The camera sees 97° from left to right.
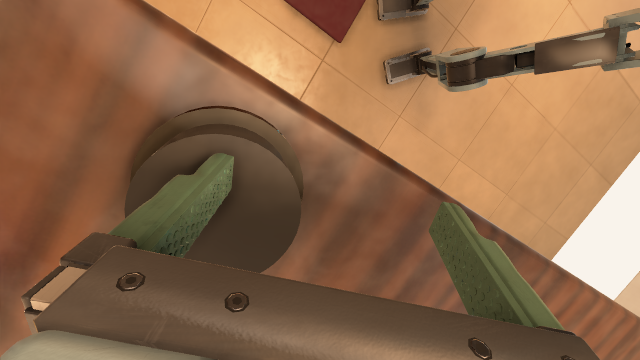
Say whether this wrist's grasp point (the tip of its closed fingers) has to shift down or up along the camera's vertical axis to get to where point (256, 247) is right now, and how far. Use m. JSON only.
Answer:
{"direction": "down", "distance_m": 0.032}

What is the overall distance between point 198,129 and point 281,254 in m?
0.088

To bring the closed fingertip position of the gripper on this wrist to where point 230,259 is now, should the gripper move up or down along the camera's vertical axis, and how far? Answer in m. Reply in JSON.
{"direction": "down", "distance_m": 0.039}

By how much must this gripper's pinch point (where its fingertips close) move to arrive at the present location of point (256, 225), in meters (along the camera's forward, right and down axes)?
(0.014, -0.045, 0.019)

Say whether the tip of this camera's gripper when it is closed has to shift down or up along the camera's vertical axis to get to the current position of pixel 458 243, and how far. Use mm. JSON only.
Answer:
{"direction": "down", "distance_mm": 20}

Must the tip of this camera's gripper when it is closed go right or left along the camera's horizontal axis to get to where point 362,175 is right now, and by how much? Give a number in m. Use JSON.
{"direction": "right", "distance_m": 0.027}

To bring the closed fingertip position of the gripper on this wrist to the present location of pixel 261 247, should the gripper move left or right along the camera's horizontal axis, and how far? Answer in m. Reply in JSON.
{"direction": "left", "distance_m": 0.044}

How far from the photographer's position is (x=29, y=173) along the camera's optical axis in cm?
17.6

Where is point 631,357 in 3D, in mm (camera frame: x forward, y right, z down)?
(482, 527, 300)

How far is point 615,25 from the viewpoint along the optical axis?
526 millimetres

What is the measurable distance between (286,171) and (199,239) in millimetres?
62

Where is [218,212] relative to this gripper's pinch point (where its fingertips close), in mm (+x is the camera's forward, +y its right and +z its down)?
(5, -64, 10)

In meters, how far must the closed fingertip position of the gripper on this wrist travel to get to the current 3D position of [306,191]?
0.077

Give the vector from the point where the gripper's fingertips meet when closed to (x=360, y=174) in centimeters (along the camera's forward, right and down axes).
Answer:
(8.2, 2.5, -1.2)

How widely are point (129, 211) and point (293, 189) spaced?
85 millimetres

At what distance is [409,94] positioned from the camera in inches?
46.48

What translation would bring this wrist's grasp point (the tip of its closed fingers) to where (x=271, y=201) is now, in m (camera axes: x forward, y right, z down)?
(0.011, -0.036, 0.004)

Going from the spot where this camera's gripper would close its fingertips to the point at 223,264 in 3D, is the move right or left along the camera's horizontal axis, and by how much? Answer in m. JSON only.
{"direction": "left", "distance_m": 0.065}

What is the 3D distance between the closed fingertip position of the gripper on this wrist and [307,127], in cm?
7.7

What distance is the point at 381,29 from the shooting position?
41.98 inches
